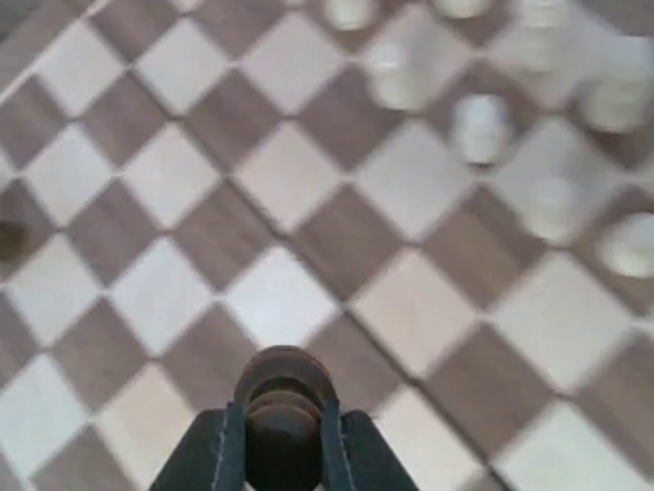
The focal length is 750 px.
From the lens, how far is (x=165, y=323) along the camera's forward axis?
251 millimetres

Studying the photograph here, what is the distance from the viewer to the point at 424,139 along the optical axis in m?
0.244

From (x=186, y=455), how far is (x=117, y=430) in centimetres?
18.1

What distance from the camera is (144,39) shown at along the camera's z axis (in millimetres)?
275

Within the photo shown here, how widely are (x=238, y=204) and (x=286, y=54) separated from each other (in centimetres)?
5.6

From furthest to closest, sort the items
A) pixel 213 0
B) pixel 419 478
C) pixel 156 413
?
pixel 213 0, pixel 156 413, pixel 419 478

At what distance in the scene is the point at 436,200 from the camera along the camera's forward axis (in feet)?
0.784

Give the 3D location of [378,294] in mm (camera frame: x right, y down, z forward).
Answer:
(16, 15, 237)

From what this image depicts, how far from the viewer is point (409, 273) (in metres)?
0.236

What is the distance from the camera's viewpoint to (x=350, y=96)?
0.253 m

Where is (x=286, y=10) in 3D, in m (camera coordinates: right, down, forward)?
(-0.015, -0.085, 0.265)

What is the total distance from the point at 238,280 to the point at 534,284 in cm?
9.2

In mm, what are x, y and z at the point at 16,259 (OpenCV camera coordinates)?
(-115, 5, 269)

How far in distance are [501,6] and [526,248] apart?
0.268 feet

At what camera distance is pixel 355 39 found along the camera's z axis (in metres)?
0.256

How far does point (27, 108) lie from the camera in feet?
0.923

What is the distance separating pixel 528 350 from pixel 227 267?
0.320ft

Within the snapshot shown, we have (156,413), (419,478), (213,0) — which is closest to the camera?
(419,478)

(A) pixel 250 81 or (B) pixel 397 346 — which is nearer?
(B) pixel 397 346

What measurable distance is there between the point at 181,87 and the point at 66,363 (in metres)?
0.106

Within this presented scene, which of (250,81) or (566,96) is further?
(250,81)

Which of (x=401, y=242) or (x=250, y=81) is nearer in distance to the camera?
(x=401, y=242)

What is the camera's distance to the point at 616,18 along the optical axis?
239 mm
